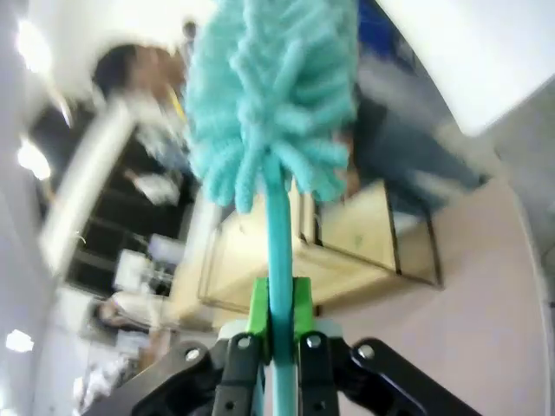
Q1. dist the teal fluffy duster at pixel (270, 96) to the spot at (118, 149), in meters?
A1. 5.739 m.

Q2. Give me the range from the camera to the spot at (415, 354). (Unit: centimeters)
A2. 56.0 cm.

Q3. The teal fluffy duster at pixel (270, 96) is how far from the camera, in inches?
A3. 4.2 in.

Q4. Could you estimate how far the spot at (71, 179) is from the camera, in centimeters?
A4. 465.9 cm.

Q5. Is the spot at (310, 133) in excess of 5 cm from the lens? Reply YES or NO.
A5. YES.

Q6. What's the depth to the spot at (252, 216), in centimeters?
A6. 63.0 cm.

